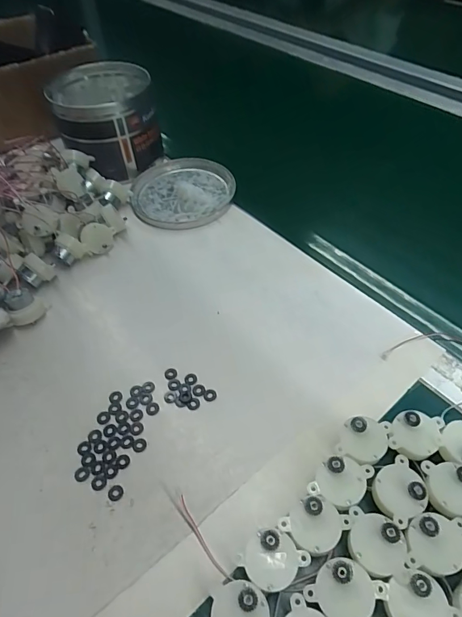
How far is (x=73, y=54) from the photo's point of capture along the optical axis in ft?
1.66

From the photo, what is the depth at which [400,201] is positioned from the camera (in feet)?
3.35

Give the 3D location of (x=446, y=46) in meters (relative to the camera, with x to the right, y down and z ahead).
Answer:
(0.545, -0.663, 1.005)

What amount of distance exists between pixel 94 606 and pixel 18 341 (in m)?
0.23

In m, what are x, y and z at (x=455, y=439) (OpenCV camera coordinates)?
(0.155, 0.090, 0.274)

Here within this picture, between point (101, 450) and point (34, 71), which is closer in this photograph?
point (101, 450)

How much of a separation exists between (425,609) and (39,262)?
403 mm

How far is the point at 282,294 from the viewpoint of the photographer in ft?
1.28

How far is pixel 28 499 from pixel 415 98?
76.3cm

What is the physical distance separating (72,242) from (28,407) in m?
0.17

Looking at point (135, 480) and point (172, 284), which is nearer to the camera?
point (135, 480)

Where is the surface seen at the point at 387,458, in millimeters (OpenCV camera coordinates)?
(107, 102, 270)

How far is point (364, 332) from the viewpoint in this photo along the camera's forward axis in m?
0.36

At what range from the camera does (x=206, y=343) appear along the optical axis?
363mm

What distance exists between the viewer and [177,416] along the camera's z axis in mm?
320

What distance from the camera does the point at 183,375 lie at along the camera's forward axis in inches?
13.42

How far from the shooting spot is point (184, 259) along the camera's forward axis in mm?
435

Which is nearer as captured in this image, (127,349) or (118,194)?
(127,349)

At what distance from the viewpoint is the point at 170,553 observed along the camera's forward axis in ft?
0.85

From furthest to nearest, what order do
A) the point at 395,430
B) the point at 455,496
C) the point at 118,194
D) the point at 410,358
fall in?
the point at 118,194
the point at 410,358
the point at 395,430
the point at 455,496

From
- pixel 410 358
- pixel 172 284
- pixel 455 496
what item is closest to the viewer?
pixel 455 496

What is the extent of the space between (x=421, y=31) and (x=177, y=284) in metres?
1.08

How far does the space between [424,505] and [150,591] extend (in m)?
0.18
